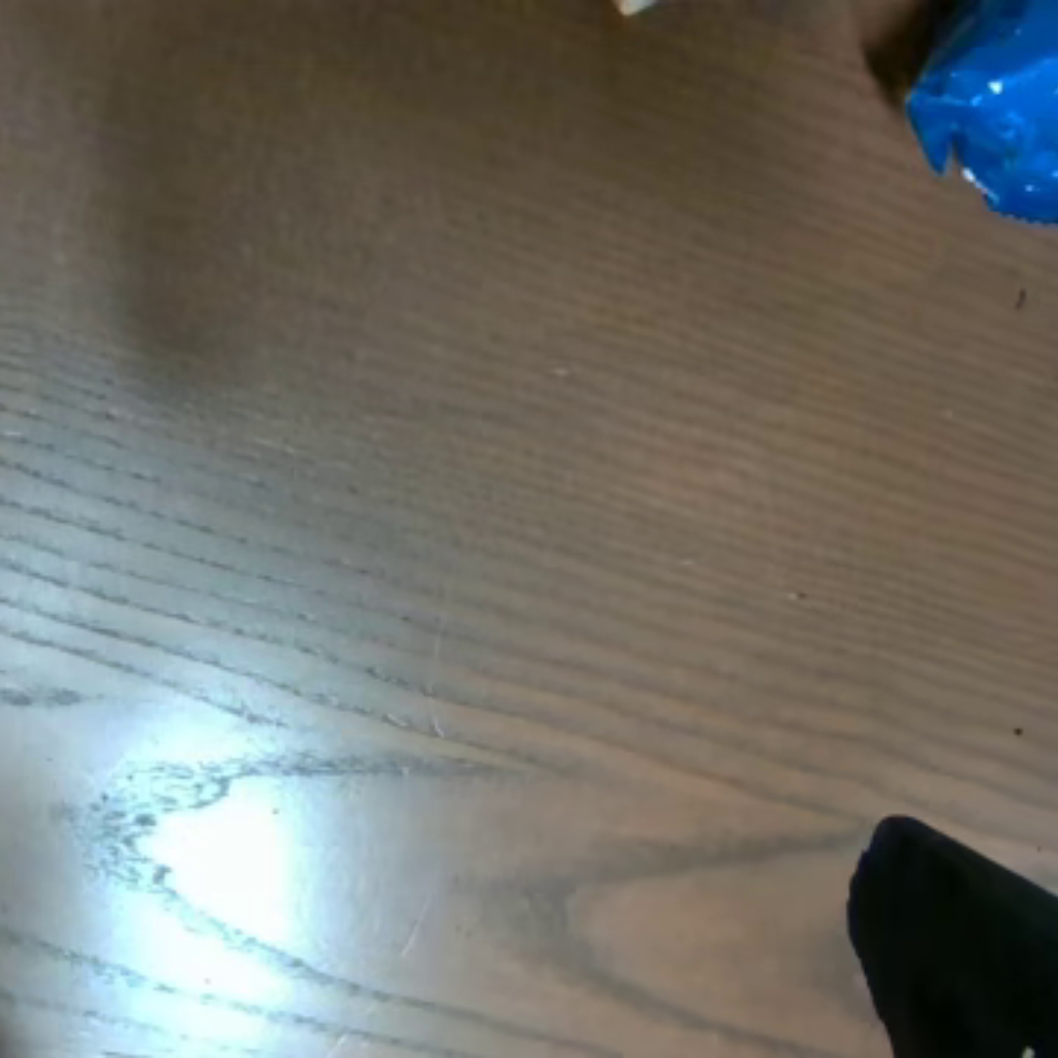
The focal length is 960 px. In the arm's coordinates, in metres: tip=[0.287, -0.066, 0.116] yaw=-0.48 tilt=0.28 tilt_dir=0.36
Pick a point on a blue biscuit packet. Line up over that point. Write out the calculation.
Blue biscuit packet: pixel (1044, 72)
Going straight down, the gripper lands at: (283, 540)
Error right in the image: about 0.146 m
Error up in the image: about 0.099 m
Image right, in the arm's axes = (cos(yaw), sin(yaw)) = (cos(-0.48), sin(-0.48)) = (0.887, -0.462)
Image up, in the arm's axes = (-sin(yaw), cos(yaw)) = (0.462, 0.887)
Move = error right * image right + error up * image up = 0.146 * (0.887, -0.462) + 0.099 * (0.462, 0.887) = (0.175, 0.020) m
Target = tip + move = (0.287, -0.066) + (0.175, 0.020) = (0.462, -0.046) m
Length of the move = sqrt(0.175^2 + 0.020^2) = 0.176 m
Lined up before the move (within 0.02 m)? 0.176 >= 0.02, so no
